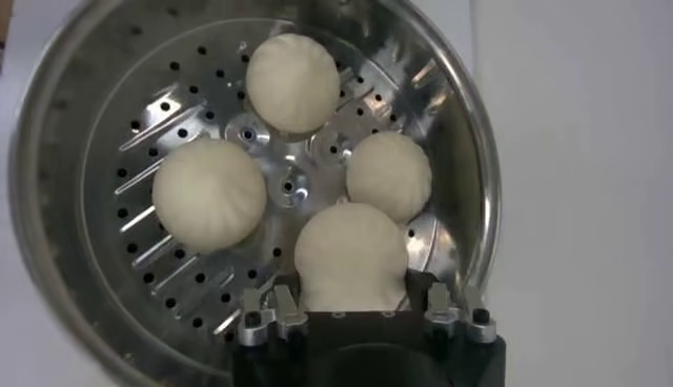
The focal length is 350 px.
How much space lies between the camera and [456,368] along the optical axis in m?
0.133

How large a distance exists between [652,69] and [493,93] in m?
0.208

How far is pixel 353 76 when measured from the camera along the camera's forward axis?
311mm

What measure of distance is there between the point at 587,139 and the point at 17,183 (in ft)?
1.800

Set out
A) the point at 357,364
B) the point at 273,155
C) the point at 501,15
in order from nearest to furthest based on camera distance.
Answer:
the point at 357,364
the point at 273,155
the point at 501,15

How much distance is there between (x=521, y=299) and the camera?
40.2cm

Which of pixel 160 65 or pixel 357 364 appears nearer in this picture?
pixel 357 364

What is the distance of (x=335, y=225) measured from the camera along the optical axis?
0.230 m

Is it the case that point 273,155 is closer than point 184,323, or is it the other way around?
point 184,323

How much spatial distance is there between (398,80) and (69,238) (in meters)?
0.272

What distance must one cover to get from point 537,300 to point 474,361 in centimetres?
32.5

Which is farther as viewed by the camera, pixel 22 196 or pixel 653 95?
pixel 653 95

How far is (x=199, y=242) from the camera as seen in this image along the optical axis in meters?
0.223

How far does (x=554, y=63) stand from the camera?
0.458 metres

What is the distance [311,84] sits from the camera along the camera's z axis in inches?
9.88

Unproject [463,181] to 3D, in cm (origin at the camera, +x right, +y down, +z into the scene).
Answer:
(9.7, -1.4, 27.1)

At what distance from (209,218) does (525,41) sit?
501 millimetres

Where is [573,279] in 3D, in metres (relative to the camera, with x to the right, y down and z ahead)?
(0.282, 0.095, 0.412)

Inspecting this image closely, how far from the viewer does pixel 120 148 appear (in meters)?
0.244

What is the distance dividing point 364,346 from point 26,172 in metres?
0.180

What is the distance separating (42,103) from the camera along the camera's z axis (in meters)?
0.175

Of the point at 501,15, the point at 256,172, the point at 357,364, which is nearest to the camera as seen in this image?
the point at 357,364

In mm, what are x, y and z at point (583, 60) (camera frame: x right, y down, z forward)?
(316, -180, 443)
